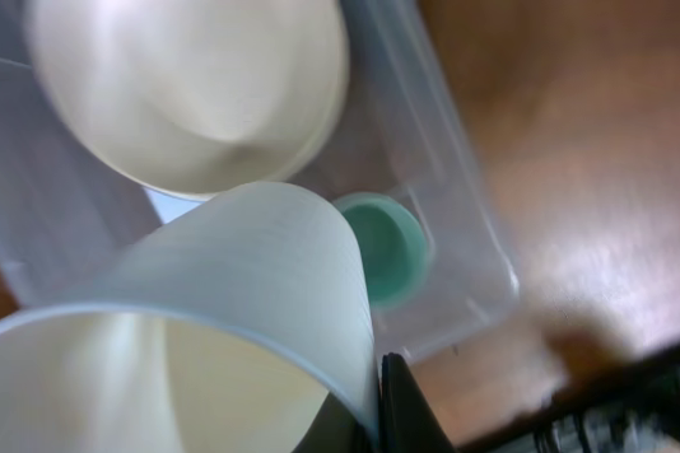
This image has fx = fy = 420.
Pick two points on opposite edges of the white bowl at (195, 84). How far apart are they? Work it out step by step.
Actual size: about 19.9 cm
Edges: (50, 99), (343, 99)
Apparent size = 343 - 50 = 293 px
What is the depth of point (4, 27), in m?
0.330
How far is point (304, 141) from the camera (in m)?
0.308
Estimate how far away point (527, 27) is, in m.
0.390
